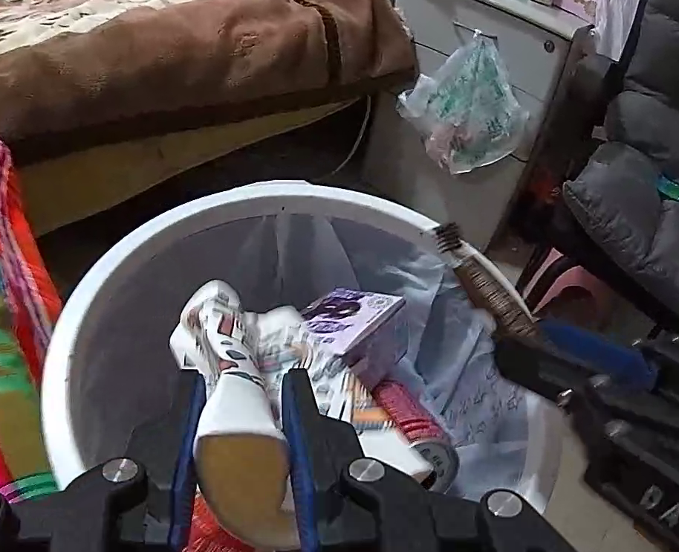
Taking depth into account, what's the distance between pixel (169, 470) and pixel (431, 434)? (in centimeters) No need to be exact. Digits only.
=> 15
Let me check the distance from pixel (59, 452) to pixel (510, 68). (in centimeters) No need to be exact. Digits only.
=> 90
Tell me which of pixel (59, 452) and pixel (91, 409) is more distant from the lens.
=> pixel (91, 409)
